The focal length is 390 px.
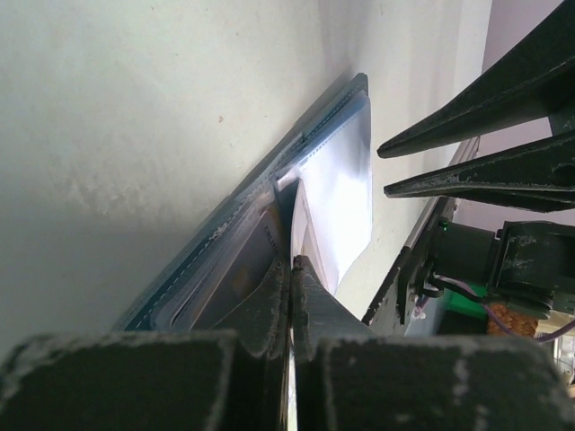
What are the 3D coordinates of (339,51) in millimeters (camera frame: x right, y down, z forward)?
(23, -74, 173)

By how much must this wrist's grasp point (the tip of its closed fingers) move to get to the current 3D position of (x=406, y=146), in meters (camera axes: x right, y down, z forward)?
(0.053, -0.050, 0.026)

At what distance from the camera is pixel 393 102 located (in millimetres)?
247

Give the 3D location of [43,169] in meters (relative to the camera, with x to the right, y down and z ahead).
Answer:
(-0.050, -0.009, 0.080)

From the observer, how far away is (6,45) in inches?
2.74

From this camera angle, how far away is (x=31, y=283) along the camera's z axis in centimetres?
8.3

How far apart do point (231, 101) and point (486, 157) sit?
0.319ft

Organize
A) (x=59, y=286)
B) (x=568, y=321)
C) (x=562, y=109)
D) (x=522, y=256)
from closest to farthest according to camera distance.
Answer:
(x=59, y=286)
(x=562, y=109)
(x=522, y=256)
(x=568, y=321)

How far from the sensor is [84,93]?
8.3cm

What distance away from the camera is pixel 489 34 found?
557 mm

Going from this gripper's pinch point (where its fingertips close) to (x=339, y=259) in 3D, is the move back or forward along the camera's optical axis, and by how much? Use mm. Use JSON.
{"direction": "forward", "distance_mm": 51}

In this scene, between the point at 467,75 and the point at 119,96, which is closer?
the point at 119,96

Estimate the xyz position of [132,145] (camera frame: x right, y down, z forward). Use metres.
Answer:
(-0.038, -0.017, 0.095)

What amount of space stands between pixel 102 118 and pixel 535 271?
0.385m

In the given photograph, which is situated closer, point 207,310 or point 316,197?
point 207,310

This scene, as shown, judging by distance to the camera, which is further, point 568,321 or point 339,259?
point 568,321

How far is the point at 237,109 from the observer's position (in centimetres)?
12.5

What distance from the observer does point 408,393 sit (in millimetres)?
30

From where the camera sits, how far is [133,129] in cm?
9.5

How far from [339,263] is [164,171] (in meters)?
0.119

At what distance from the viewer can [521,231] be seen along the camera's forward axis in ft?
1.226

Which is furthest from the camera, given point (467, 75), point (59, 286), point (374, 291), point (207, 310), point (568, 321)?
point (467, 75)

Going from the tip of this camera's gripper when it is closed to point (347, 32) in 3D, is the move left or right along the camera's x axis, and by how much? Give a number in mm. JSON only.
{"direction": "right", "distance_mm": 26}

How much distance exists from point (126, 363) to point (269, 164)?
0.378 feet

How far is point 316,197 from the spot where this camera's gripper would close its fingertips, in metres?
0.031

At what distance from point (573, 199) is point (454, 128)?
0.054m
